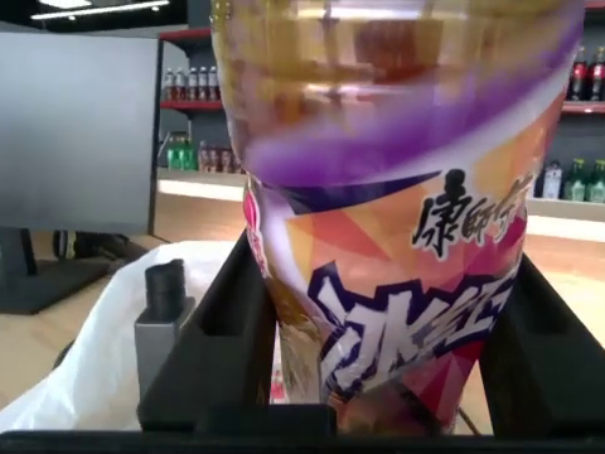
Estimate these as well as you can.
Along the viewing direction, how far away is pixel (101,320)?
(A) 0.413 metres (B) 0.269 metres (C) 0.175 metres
(A)

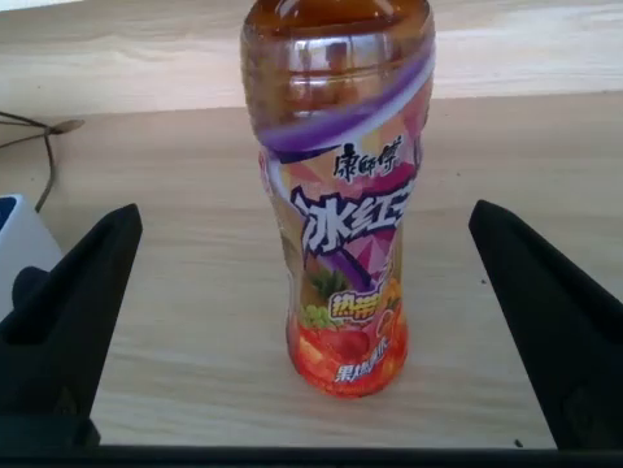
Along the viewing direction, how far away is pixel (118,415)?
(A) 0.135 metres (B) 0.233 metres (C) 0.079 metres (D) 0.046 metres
(B)

